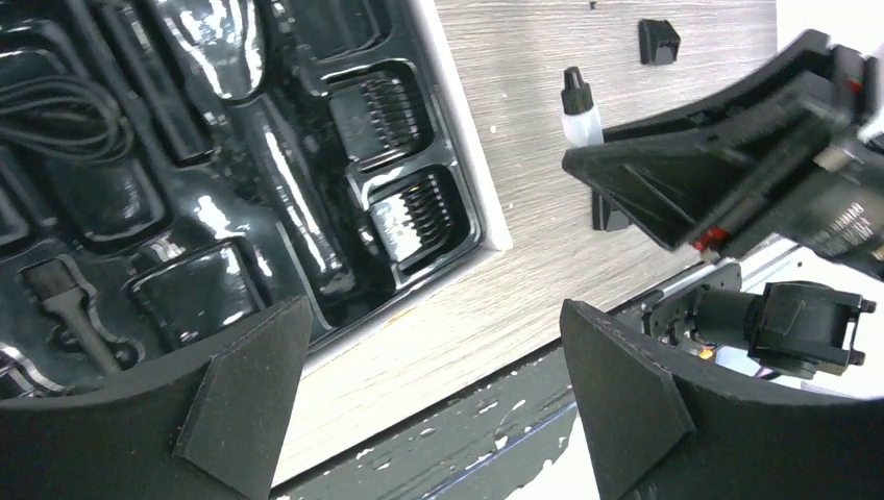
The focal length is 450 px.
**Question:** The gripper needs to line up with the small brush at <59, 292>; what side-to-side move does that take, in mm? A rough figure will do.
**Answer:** left 145

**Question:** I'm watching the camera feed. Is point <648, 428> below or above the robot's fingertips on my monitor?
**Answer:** below

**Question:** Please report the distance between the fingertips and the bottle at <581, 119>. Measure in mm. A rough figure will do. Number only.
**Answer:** 158

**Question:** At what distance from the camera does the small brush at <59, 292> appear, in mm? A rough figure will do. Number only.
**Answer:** 173

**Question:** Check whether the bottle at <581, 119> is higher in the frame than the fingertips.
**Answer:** yes

